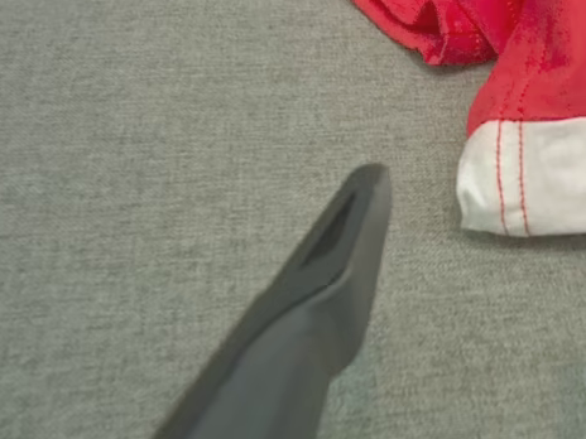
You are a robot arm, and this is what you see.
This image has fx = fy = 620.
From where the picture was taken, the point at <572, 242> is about 14.8 centimeters away.
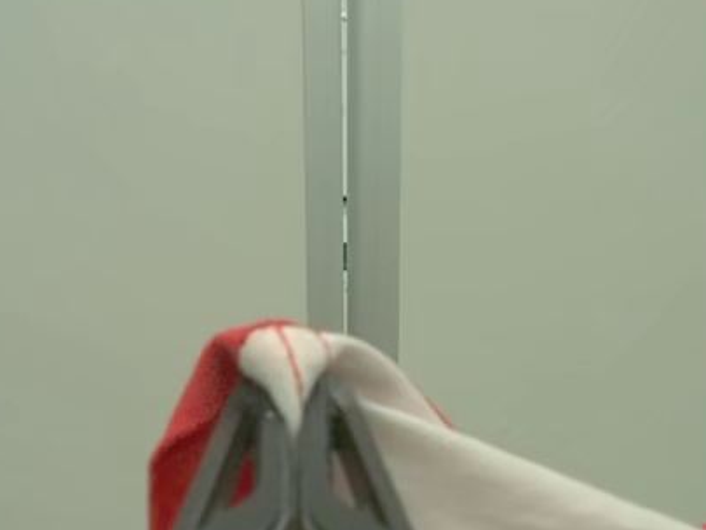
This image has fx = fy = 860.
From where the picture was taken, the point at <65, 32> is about 52.9 centimeters away.
